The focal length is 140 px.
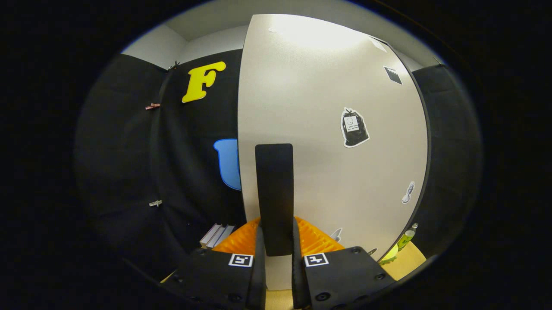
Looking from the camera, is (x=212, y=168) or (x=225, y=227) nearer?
(x=225, y=227)

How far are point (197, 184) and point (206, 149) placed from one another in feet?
0.742

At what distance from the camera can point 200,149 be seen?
2.096 feet

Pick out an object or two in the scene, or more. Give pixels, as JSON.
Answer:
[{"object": "pale grey shoe cabinet door", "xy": [327, 128]}, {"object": "white cabinet door", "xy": [327, 108]}]

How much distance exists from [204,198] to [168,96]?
0.750 metres

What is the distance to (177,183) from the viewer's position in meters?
0.643

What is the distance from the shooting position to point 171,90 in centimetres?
57.1

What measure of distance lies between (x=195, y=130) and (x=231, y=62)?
489 mm

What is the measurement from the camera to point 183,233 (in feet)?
2.140

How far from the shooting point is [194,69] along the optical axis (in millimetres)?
562

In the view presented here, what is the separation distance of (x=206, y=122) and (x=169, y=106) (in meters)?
0.322

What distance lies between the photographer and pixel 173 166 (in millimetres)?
630

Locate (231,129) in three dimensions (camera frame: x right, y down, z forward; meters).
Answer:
(-0.231, -0.171, 0.632)

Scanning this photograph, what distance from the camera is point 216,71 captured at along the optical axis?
575 millimetres

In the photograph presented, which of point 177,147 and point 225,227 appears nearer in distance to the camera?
point 225,227

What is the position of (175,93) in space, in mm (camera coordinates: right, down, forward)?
(-627, -465, 577)

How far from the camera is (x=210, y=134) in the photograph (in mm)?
629

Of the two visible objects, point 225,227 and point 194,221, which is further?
point 194,221
